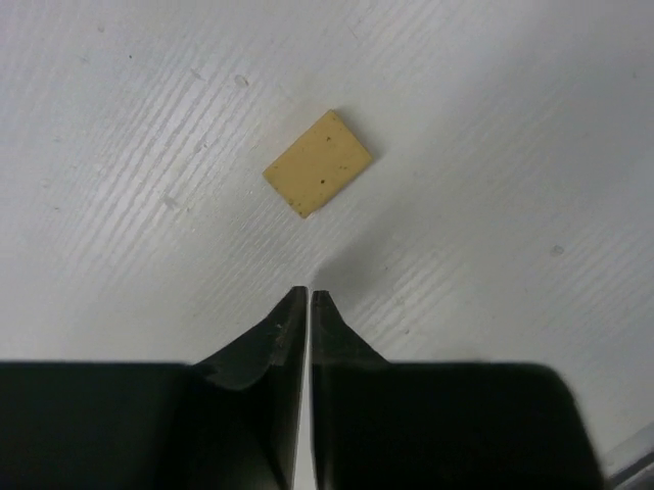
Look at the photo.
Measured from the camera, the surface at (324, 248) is 154mm away.
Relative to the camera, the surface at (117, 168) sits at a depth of 148mm.
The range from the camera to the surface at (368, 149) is 141mm.
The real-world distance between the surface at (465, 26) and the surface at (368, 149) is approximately 49mm.
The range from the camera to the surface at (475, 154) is 140mm.
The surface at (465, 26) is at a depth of 127mm.
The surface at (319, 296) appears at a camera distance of 133mm.
